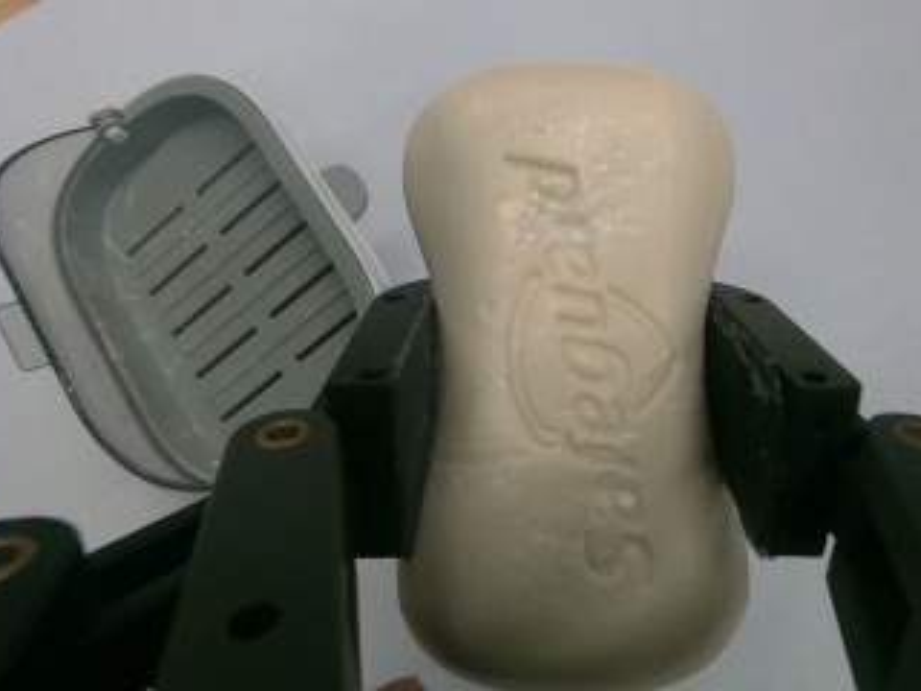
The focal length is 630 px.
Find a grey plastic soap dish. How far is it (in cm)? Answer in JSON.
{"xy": [188, 266], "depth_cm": 19.7}
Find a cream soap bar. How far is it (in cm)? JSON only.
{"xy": [574, 571], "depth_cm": 7.6}
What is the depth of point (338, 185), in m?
0.185
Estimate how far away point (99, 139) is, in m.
0.190
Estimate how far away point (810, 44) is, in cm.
25.2
